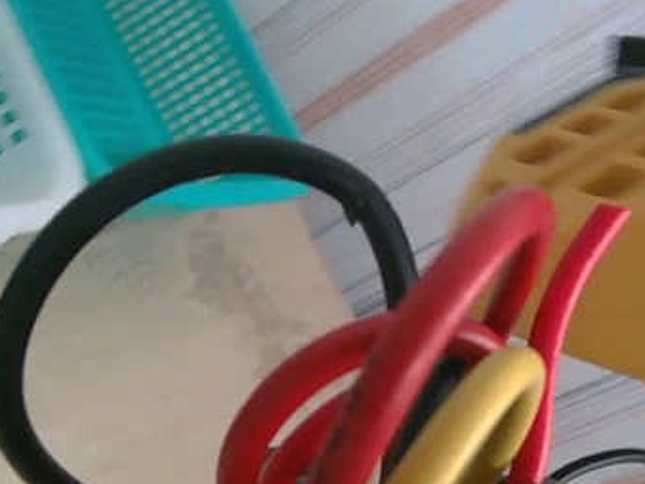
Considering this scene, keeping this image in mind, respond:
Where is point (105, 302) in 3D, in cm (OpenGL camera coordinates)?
(-14.1, -4.0, -49.4)

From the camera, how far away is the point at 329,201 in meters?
0.865

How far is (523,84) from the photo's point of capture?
2.516 ft

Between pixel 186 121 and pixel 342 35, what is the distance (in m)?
0.279

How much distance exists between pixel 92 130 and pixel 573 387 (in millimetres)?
539

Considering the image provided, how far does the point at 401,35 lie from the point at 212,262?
352 mm

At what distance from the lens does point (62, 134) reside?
1.206ft

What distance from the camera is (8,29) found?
0.374 m

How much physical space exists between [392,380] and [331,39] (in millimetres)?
827

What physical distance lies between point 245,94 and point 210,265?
0.142 m

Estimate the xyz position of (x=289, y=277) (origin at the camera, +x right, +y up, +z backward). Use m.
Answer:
(-0.031, -0.035, -0.716)

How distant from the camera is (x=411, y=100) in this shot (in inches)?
32.12

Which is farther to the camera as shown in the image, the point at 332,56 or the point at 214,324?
the point at 332,56

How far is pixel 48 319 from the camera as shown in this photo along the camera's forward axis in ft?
1.467

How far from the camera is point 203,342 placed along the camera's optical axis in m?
0.557

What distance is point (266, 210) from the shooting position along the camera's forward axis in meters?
0.743

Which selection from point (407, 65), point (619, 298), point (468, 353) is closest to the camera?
point (468, 353)

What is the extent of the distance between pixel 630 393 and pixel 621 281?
0.703 meters

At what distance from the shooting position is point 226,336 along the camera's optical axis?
586 mm

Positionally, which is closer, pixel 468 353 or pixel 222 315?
pixel 468 353

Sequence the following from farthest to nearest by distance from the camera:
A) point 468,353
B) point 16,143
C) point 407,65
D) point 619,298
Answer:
1. point 407,65
2. point 16,143
3. point 619,298
4. point 468,353

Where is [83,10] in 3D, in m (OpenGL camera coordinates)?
(-0.195, 0.188, -0.634)

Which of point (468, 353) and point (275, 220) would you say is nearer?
point (468, 353)
